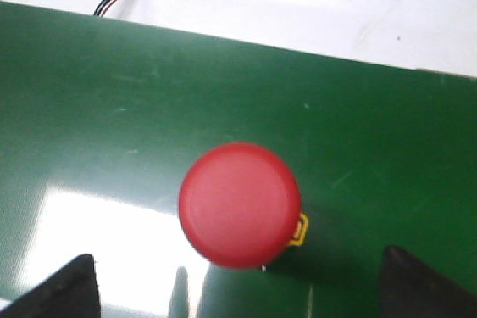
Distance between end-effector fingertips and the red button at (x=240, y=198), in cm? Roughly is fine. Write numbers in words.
three centimetres

